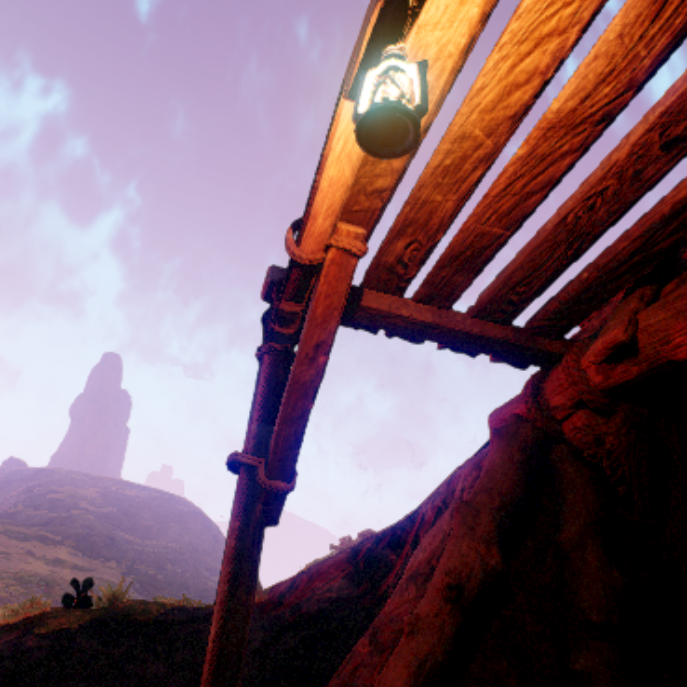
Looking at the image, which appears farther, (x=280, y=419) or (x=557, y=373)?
(x=557, y=373)

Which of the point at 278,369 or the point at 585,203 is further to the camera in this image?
the point at 278,369

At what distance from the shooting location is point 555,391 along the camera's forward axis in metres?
4.70

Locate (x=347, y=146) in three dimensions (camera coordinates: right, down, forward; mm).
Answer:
(7, -944, 2897)

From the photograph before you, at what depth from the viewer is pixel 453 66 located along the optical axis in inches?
113

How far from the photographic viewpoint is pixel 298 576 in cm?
786

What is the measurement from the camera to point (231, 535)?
3.99 m

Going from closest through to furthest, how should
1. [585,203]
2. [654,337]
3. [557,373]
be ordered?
[585,203]
[654,337]
[557,373]

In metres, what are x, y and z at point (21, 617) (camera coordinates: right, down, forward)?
(-3.67, 3.12, 6.45)

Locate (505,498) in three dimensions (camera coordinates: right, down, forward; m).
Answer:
(1.21, 1.18, 4.60)

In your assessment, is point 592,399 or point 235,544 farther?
point 592,399

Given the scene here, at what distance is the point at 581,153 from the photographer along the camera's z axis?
3.25 m

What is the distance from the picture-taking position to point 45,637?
608 centimetres

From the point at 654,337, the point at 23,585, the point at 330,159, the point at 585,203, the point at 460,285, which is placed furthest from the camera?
the point at 23,585

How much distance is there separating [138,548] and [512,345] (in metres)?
68.3

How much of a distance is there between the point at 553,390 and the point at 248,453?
239 centimetres

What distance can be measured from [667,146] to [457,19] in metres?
1.30

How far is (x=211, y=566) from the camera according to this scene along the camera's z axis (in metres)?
70.5

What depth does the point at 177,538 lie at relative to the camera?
71.5 meters

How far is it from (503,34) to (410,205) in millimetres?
1128

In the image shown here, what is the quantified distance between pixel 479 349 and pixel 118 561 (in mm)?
63785

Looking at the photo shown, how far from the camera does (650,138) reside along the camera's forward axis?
312cm

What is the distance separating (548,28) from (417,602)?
3.81 meters
